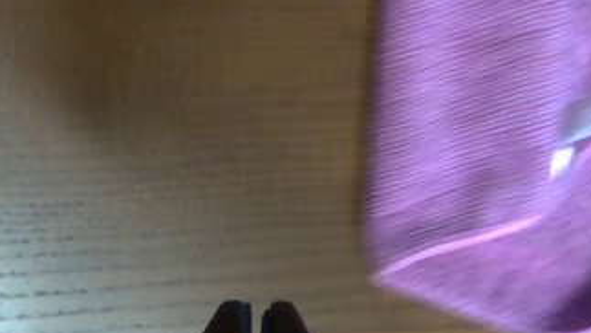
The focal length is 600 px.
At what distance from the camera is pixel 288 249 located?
220mm

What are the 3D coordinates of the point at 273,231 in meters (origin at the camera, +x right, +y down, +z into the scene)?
(-0.008, 0.023, 0.217)

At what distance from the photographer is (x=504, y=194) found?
0.24 m

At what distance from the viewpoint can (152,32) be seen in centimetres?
18.9

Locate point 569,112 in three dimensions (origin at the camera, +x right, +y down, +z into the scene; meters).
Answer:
(0.110, -0.022, 0.246)

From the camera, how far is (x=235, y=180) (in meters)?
0.21

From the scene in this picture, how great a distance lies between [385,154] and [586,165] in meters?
0.09

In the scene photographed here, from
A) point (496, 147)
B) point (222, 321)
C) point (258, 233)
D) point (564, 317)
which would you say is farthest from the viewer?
point (564, 317)

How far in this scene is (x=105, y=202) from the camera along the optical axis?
194 mm

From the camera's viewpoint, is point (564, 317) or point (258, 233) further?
point (564, 317)

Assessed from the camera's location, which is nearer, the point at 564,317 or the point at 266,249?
the point at 266,249

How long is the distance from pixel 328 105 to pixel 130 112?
7.0 cm

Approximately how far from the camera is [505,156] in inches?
9.37

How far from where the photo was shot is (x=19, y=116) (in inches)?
7.08

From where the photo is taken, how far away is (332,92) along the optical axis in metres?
0.21

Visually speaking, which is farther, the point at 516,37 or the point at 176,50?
the point at 516,37

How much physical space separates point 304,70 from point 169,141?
0.05 meters

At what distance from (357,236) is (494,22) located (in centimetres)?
9.7

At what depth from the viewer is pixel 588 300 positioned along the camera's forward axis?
0.27 meters

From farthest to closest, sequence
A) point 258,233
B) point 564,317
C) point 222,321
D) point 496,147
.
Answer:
point 564,317
point 496,147
point 258,233
point 222,321

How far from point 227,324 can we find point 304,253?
140mm

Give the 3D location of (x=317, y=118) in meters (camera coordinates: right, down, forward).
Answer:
(0.008, -0.018, 0.215)
